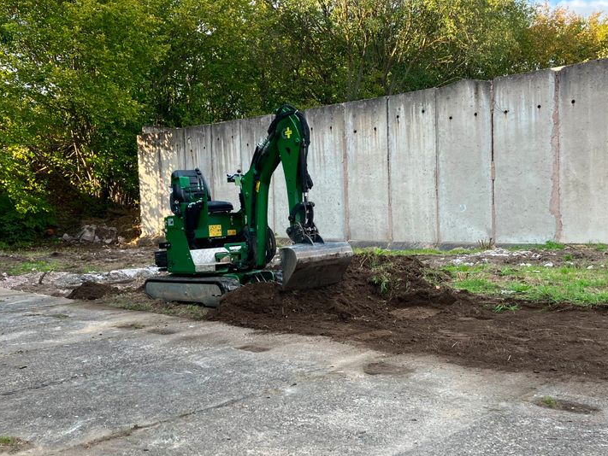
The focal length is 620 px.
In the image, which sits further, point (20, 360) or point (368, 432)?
point (20, 360)

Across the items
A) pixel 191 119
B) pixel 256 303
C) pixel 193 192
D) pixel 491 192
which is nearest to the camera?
pixel 256 303

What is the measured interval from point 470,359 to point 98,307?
234 inches

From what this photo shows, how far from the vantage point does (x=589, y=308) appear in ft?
22.3

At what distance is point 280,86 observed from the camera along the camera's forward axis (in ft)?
85.4

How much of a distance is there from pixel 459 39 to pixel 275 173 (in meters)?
10.4

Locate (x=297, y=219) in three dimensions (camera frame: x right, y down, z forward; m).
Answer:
(-0.08, -0.10, 7.65)

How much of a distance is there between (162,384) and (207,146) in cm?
1614

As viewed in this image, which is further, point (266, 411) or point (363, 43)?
point (363, 43)

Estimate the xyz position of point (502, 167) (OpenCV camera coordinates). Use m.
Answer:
(4.40, -1.34, 13.53)

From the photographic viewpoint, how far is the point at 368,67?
84.9 feet

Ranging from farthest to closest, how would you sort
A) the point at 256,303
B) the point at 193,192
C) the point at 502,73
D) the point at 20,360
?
1. the point at 502,73
2. the point at 193,192
3. the point at 256,303
4. the point at 20,360

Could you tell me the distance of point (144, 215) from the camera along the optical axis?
21.7 metres

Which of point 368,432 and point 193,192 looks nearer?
point 368,432

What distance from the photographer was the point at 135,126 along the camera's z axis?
72.1ft

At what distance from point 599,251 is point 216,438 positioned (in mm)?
9476

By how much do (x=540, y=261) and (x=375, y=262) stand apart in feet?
10.8

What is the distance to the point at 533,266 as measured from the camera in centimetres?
1004

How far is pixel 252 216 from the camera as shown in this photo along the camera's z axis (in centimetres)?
896

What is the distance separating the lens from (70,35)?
17.3m

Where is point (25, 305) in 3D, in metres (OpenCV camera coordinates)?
(-4.32, 1.21, 9.80)

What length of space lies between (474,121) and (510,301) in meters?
7.48

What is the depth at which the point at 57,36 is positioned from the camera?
17283mm
